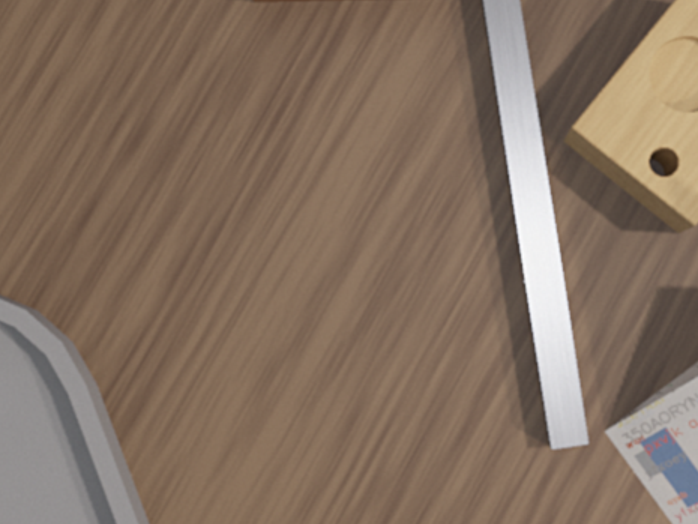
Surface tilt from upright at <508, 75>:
90 deg
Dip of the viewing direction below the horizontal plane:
85 deg
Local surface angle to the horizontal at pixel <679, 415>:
43 deg
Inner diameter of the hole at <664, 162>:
1.0cm
